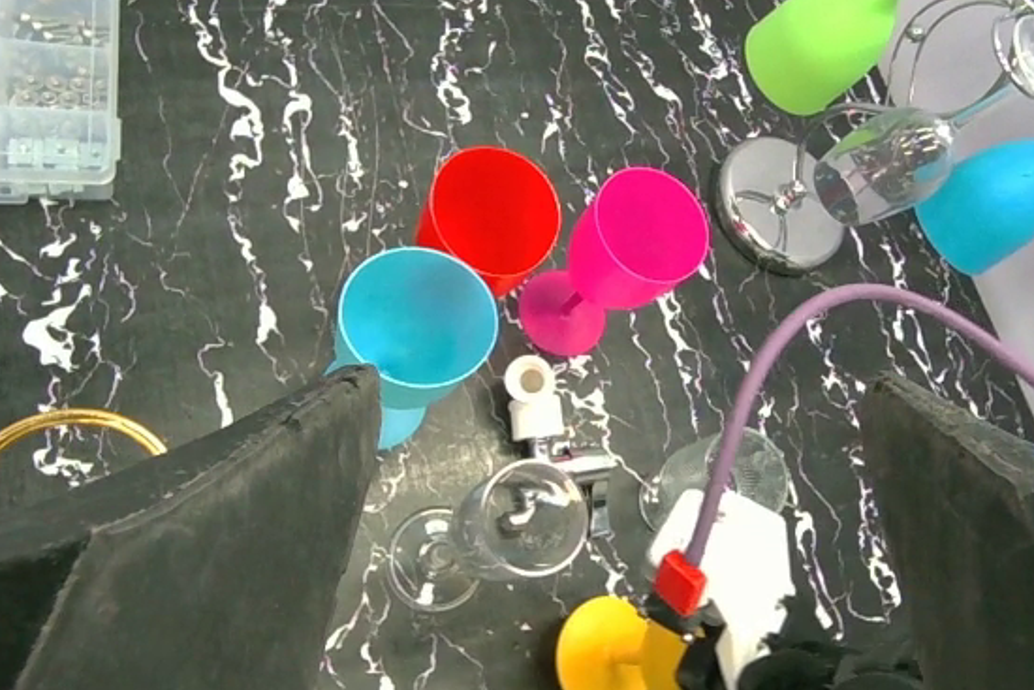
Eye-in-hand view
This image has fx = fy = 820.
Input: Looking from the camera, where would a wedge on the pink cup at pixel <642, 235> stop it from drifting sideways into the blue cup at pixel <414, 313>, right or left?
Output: Left.
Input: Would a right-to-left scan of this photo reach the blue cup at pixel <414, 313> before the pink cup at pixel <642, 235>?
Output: No.
